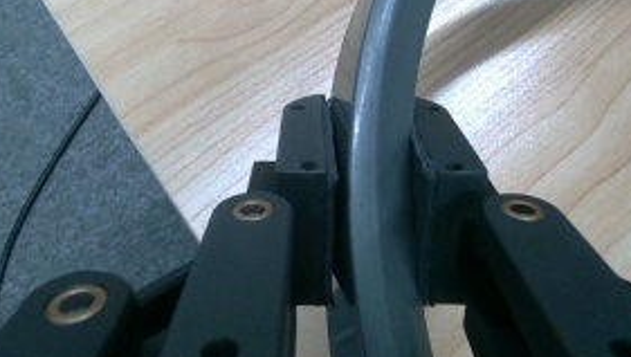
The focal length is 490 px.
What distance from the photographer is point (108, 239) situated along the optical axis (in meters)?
0.814

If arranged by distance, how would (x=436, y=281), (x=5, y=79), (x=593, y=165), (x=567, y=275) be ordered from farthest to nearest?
(x=5, y=79) → (x=593, y=165) → (x=436, y=281) → (x=567, y=275)

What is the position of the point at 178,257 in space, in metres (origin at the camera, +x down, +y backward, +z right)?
(0.127, -0.805, -0.221)

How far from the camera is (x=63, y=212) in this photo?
2.718ft

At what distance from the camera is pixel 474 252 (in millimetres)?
76

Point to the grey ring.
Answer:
(385, 108)

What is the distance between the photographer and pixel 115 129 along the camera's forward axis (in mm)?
864

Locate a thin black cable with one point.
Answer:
[41,187]

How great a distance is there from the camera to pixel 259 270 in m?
0.063

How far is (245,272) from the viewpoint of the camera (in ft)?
0.206

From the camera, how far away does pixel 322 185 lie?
79 millimetres

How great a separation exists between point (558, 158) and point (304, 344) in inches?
3.92

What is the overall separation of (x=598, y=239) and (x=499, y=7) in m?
0.087

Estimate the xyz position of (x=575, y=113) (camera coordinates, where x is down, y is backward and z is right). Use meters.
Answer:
(-0.022, -0.160, 0.088)

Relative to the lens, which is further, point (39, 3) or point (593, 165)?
point (39, 3)

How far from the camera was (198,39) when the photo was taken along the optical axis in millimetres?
175

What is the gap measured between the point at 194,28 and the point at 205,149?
0.048 metres

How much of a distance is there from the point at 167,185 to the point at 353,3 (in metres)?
0.093

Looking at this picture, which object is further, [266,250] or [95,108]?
[95,108]
